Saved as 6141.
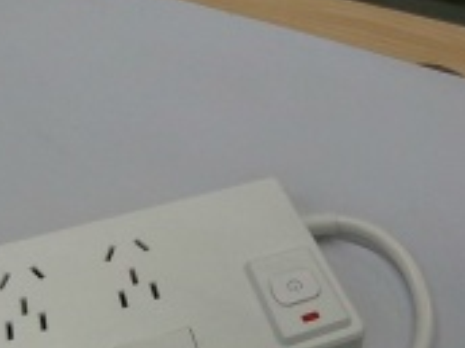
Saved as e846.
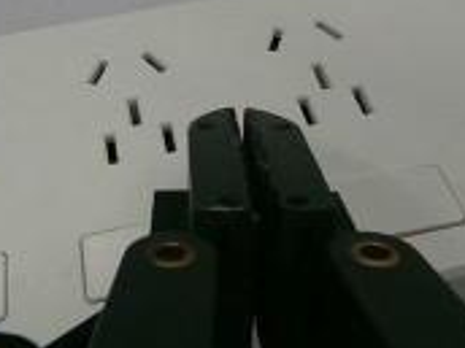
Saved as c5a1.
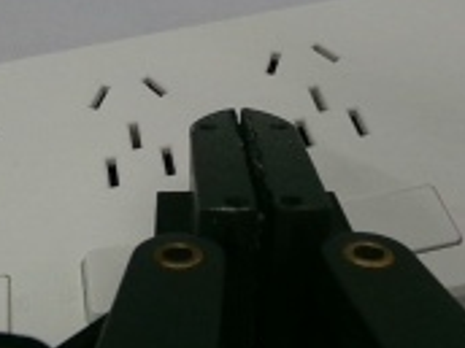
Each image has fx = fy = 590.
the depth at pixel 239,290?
0.079 m
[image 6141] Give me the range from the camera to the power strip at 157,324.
0.223 m
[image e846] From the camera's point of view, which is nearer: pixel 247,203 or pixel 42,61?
Pixel 247,203
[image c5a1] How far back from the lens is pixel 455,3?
0.157 m
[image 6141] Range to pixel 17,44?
0.397 m
